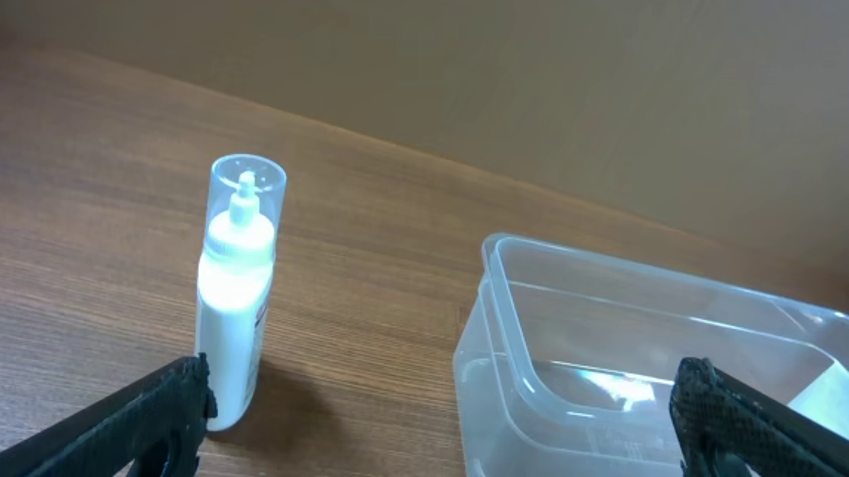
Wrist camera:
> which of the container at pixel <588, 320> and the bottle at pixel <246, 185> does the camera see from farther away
the container
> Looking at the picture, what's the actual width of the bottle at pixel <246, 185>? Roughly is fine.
3 centimeters
